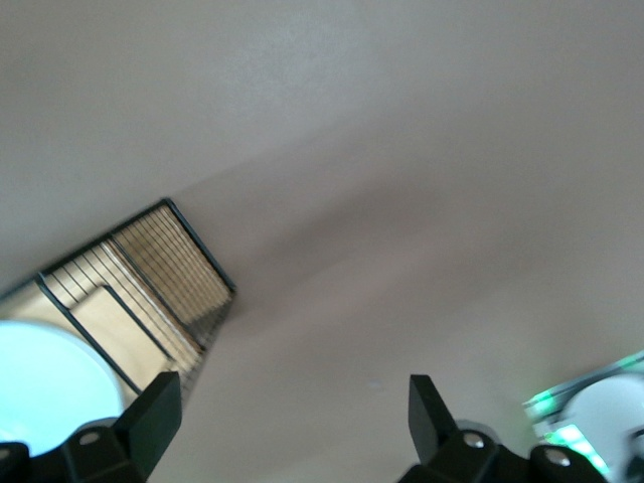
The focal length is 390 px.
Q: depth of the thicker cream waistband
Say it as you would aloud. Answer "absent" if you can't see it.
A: absent
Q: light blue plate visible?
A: yes
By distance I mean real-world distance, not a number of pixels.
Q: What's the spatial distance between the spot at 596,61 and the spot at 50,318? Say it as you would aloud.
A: six hundred fifty-five millimetres
